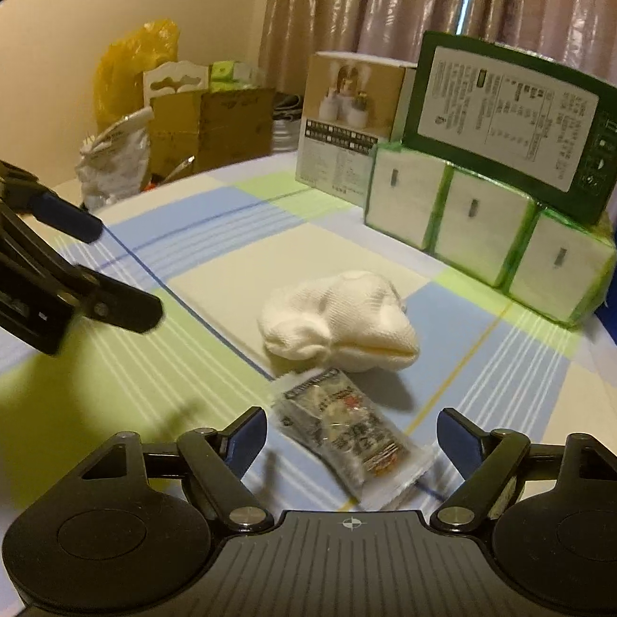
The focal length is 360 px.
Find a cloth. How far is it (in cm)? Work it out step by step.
Position in the image: (348, 322)
Endpoints: (336, 275), (339, 368)
Size in pixels = √((339 − 336)² + (368 − 275)²) = 93 px
Real size ≈ 5.0 cm
Depth = focal length × real size / size in pixels = 360 × 5.0 / 93 = 19.4 cm
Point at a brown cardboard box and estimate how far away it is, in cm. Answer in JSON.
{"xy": [221, 129], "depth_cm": 95.2}
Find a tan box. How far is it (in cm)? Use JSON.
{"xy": [356, 95], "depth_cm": 33.5}
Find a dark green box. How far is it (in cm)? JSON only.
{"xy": [524, 121], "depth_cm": 23.2}
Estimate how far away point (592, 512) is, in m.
0.050
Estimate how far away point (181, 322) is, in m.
0.226
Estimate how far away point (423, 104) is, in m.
0.277
